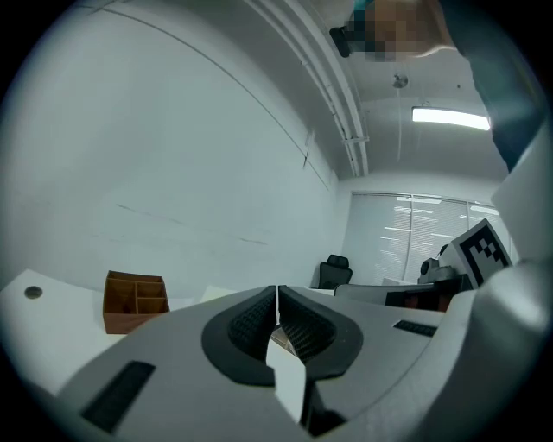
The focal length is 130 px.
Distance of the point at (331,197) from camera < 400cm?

Yes

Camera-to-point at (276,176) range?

109cm

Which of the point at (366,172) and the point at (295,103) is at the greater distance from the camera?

The point at (366,172)

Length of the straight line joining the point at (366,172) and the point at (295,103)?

175cm

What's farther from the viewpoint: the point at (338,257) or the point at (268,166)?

The point at (338,257)

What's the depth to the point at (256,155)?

91cm

